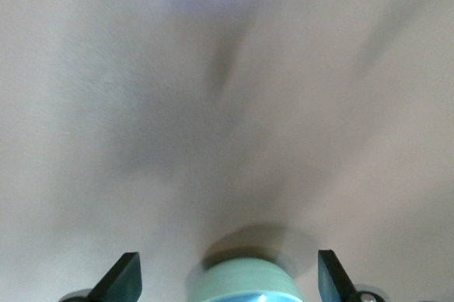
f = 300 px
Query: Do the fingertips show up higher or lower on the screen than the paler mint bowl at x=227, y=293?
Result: Higher.
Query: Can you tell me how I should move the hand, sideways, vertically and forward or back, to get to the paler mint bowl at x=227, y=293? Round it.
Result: 1 cm to the left, 10 cm down, 11 cm forward.
